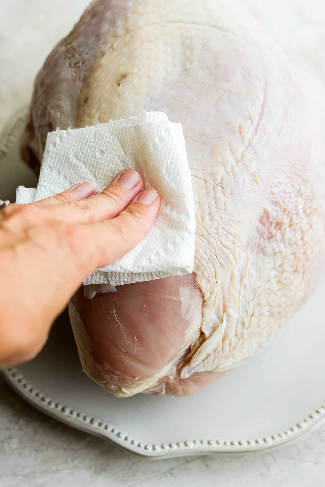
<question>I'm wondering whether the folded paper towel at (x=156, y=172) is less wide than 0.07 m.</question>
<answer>Nope.</answer>
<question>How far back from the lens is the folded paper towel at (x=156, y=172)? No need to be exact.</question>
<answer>Roughly 0.48 m.</answer>
